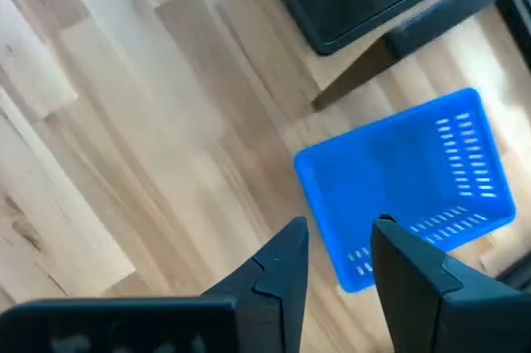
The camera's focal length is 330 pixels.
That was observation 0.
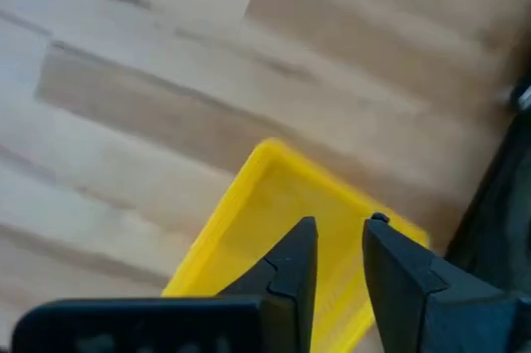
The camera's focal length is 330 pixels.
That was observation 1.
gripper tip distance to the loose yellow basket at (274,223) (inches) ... 5.6
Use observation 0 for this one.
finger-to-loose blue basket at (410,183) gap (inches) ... 8.8
